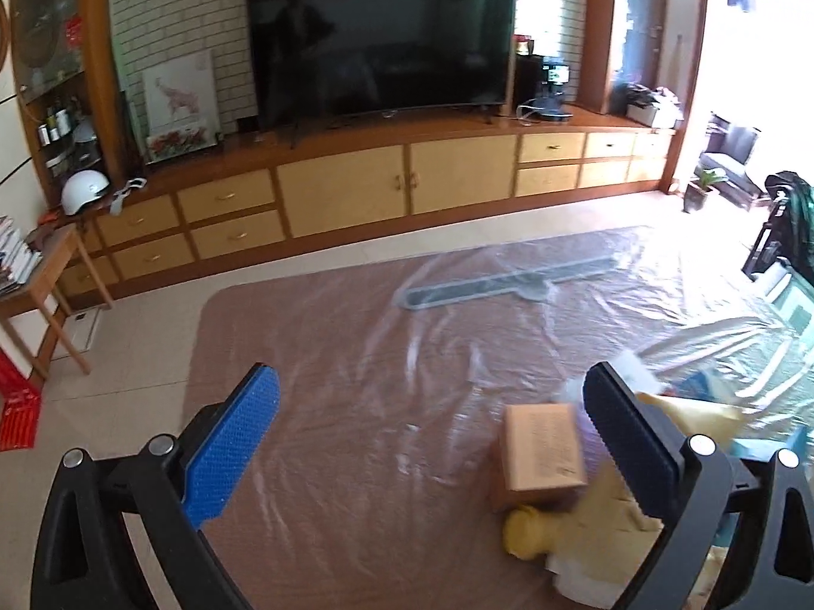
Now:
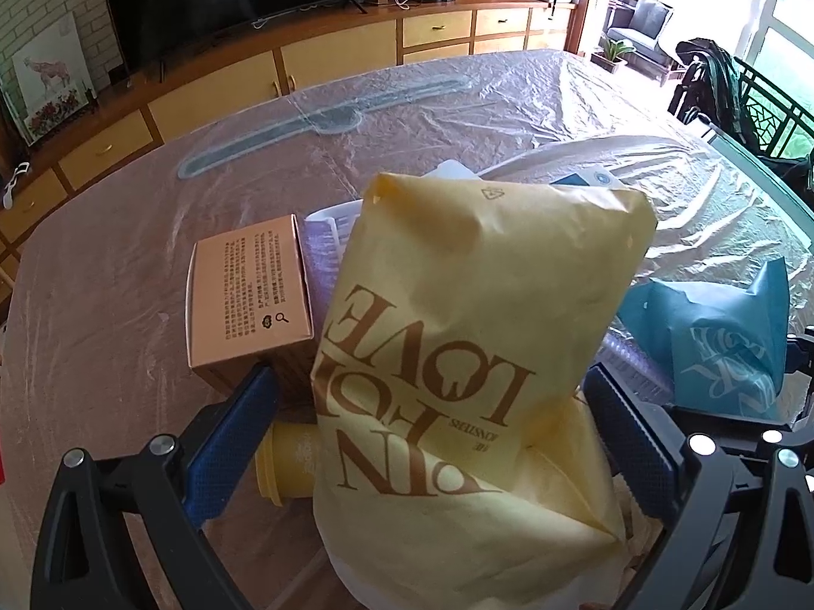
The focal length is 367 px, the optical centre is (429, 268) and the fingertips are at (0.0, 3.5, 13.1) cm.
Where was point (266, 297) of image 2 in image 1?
[561, 457]
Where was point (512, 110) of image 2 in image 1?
[652, 294]
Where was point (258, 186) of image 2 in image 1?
[482, 336]
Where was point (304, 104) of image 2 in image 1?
[503, 261]
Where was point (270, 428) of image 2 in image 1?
[526, 514]
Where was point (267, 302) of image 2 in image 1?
[562, 460]
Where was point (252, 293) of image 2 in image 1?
[553, 453]
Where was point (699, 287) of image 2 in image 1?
[756, 443]
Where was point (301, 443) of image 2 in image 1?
[552, 525]
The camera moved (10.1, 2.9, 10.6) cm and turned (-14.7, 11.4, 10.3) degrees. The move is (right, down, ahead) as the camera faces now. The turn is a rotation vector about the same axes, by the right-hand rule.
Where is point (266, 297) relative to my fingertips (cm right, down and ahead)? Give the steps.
Match in image 1: (561, 457)
Lens distortion: too large to triangulate
Depth by eye ~ 11.3 cm
Right of the camera ~ -5.4 cm
Down from the camera ~ 1.0 cm
From the fingertips = (right, down, depth) - fingertips = (-5.4, 1.0, 11.3) - (0.0, 3.5, 13.1) = (-5.4, -2.5, -1.8) cm
Would closing now pinch that exact spot? no
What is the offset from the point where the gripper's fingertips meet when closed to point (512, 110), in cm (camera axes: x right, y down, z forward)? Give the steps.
Match in image 1: (652, 294)
Lens distortion: too large to triangulate
Depth by eye ~ 29.5 cm
Right of the camera ~ 7.3 cm
Down from the camera ~ -13.9 cm
From the fingertips = (right, down, depth) - fingertips = (7.3, -13.9, 29.5) - (0.0, 3.5, 13.1) = (7.3, -17.4, 16.4) cm
Would closing now pinch that exact spot? no
